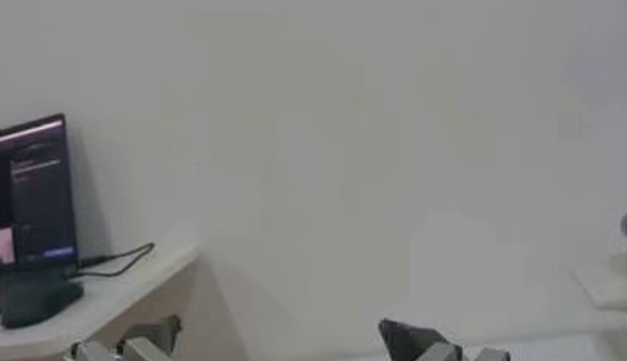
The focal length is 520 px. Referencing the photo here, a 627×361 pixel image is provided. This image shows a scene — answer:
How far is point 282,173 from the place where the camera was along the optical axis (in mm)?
766

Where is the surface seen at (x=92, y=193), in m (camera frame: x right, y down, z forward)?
(-0.372, 0.022, 0.829)

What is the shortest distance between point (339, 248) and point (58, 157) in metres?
0.48

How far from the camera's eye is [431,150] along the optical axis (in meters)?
0.72

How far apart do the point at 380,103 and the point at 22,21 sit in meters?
0.62

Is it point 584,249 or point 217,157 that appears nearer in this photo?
point 584,249

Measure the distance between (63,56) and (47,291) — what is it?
1.467 feet

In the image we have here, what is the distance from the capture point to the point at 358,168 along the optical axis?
745 millimetres

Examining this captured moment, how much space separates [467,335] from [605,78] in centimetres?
37.5

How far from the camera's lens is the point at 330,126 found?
2.458 ft

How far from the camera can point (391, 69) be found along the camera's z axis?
2.395 feet

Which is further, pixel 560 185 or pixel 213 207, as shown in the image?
pixel 213 207

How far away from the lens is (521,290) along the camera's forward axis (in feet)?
2.34

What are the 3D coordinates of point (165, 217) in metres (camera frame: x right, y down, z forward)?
(-0.239, 0.059, 0.805)

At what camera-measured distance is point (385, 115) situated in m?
0.73

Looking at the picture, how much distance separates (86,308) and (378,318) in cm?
40.6

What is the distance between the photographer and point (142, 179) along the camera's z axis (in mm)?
810

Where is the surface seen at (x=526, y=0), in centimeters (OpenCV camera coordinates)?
(26.9, -22.7, 69.5)

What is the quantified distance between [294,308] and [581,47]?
51.7cm

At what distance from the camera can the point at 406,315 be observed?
741 mm

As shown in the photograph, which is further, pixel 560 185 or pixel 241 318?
pixel 241 318
